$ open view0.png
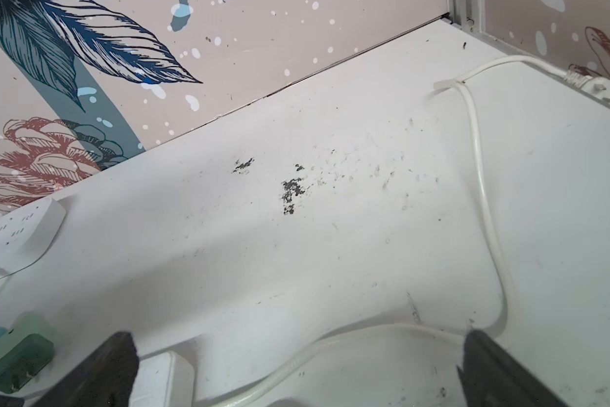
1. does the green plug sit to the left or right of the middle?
left
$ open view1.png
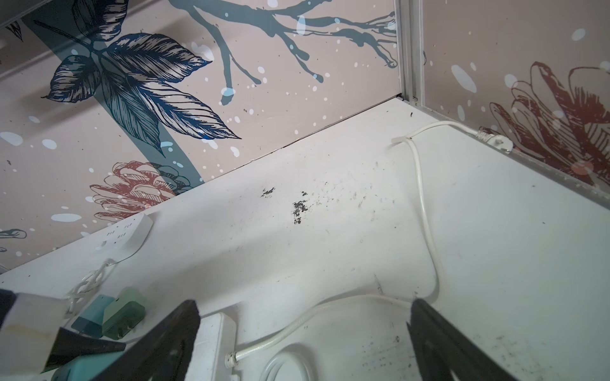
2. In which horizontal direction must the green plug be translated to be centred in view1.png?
right
